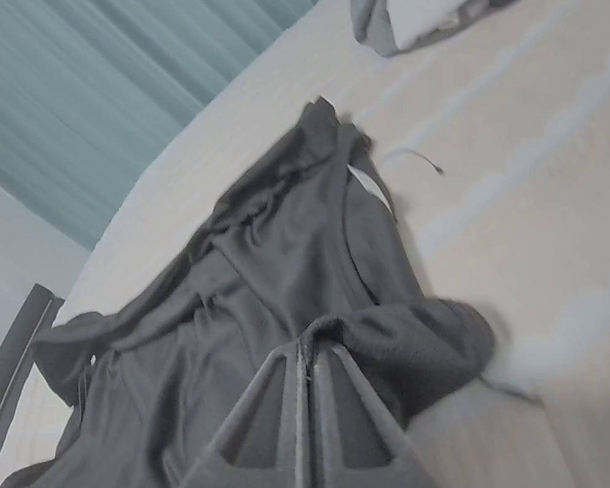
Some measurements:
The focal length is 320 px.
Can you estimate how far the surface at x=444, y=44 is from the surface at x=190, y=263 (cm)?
33.2 cm

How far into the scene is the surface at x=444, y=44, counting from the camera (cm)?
The surface at x=444, y=44 sits about 23.4 cm away.

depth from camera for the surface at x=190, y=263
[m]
About 0.332 m.

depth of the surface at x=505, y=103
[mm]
Around 161 mm.

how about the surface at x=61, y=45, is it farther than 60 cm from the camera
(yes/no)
Yes.

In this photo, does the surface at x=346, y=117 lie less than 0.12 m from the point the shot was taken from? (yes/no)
No.

